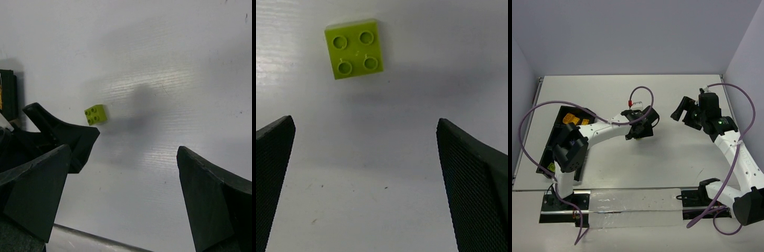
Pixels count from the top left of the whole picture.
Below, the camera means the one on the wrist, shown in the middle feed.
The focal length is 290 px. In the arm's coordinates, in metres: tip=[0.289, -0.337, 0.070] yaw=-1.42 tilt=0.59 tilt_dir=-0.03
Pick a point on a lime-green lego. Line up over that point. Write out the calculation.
Lime-green lego: pixel (355, 48)
Going straight down, the gripper lands at: (358, 88)
Offset right in the image ≈ -0.002 m
Offset up in the image ≈ 0.031 m
Image right, in the arm's axes = (cos(yaw), sin(yaw)) = (cos(-1.42), sin(-1.42)) = (0.150, -0.989)
Image up, in the arm's axes = (-sin(yaw), cos(yaw)) = (0.989, 0.150)
Move = offset right × image right + offset up × image up = -0.002 × (0.150, -0.989) + 0.031 × (0.989, 0.150) = (0.030, 0.007) m
Target = tip + move = (0.289, -0.337) + (0.030, 0.007) = (0.319, -0.330) m
Length of the move = √(0.030² + 0.007²) = 0.031 m
Lined up before the move (within 0.02 m)? 0.031 ≥ 0.02, so no
